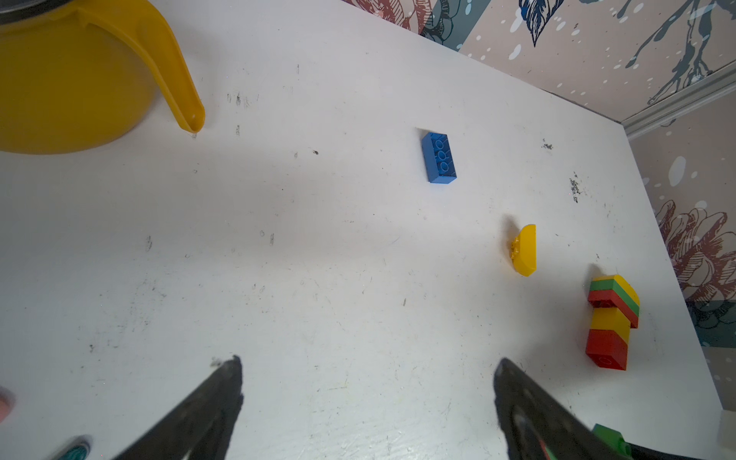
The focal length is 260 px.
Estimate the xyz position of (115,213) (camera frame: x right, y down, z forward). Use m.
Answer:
(-0.209, -0.009, 0.216)

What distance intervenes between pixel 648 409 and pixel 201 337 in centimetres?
63.3

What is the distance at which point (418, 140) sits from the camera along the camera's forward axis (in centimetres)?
37.4

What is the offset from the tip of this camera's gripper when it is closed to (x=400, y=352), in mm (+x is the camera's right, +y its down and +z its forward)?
(37, 77, 181)

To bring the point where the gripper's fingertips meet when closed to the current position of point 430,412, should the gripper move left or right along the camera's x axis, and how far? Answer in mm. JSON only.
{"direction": "right", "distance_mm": 67}

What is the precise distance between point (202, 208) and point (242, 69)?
0.16 metres

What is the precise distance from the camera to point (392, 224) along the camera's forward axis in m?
0.32

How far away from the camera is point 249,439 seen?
0.21 meters

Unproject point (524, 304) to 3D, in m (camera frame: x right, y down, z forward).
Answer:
(0.223, 0.105, 0.364)

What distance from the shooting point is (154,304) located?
209mm

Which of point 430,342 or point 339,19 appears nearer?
point 430,342

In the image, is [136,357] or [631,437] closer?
[136,357]

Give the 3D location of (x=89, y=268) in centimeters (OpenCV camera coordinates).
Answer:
(-21.4, 3.1, 20.0)

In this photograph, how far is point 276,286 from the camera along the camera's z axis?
0.25 metres

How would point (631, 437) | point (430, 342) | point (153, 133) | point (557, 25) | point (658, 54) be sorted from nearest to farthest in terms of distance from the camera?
1. point (153, 133)
2. point (430, 342)
3. point (631, 437)
4. point (557, 25)
5. point (658, 54)

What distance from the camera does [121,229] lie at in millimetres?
214

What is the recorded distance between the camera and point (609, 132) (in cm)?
62.8

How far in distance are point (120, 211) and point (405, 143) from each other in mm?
314

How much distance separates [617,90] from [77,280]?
971mm

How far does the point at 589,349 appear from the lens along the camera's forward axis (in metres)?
0.38

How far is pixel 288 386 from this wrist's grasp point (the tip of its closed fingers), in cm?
17.2

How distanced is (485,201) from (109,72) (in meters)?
0.42

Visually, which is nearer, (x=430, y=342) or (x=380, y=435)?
(x=380, y=435)

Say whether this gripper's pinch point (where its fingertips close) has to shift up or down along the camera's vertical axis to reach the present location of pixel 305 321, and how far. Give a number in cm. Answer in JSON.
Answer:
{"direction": "down", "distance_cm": 3.6}

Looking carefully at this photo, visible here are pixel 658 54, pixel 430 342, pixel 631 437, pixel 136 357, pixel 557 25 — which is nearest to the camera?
pixel 136 357

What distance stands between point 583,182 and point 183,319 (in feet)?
2.22

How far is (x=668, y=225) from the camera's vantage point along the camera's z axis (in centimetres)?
61.6
